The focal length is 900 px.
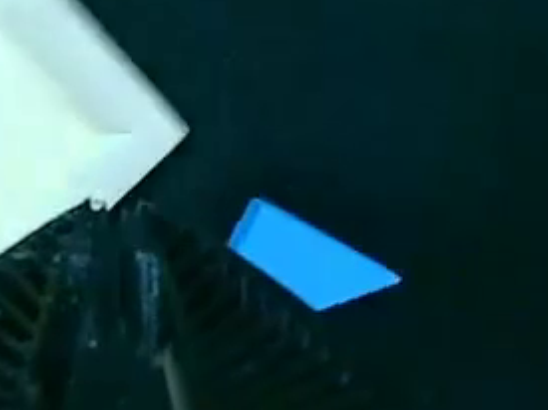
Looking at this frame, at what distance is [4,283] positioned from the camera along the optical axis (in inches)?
4.37

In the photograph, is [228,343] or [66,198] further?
[66,198]

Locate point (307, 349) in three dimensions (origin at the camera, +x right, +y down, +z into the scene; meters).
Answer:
(0.004, 0.016, 0.106)

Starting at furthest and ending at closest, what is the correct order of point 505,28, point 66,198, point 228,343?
point 505,28 → point 66,198 → point 228,343

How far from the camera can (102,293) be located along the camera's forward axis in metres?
0.123

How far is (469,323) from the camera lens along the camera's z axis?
20.7 cm

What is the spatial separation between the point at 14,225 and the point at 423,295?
0.088 metres

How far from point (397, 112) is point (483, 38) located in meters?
0.024

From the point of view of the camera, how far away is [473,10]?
7.54 inches

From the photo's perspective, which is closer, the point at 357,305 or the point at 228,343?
the point at 228,343

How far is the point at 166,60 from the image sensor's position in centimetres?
17.4

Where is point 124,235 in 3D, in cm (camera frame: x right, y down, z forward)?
(-2.1, 0.4, 12.9)

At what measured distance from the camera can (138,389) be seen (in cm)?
18.5

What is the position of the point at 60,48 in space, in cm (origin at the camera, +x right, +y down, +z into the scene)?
(-4.0, -2.9, 16.5)

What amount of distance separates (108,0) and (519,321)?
0.115 m

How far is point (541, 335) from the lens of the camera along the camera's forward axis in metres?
0.213

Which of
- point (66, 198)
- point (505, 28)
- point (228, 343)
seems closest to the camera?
point (228, 343)

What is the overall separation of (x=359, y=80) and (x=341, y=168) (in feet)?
0.061

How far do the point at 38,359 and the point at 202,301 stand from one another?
23 mm

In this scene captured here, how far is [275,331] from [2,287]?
0.034 metres

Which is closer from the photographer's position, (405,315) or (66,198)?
(66,198)

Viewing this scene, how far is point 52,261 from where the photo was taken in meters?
0.116

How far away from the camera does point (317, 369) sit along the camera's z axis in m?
0.103
